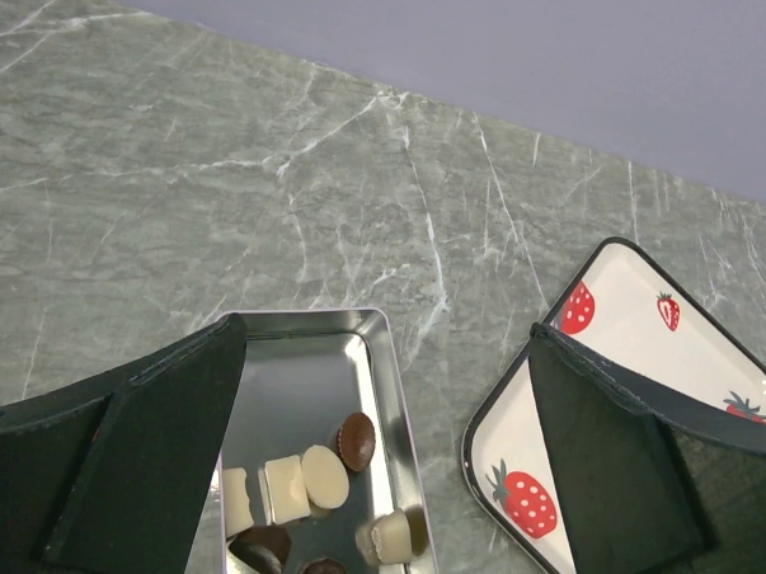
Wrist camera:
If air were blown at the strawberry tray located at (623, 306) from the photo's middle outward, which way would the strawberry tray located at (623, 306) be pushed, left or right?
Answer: right
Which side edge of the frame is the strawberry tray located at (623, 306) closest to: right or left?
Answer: right
